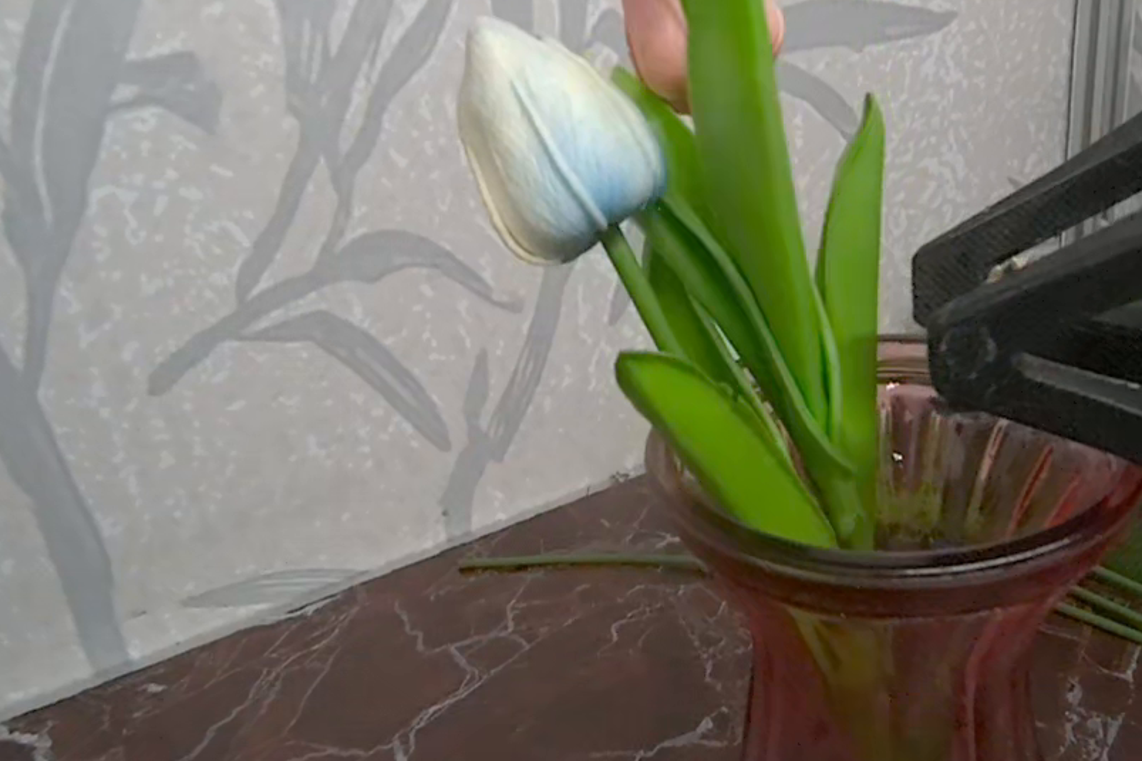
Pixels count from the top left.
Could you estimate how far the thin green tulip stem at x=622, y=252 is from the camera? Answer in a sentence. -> Looking through the camera, the thin green tulip stem at x=622, y=252 is about 190 mm away.
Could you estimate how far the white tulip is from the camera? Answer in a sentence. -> Looking through the camera, the white tulip is about 175 mm away.
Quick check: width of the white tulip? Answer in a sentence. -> The white tulip has a width of 41 mm.
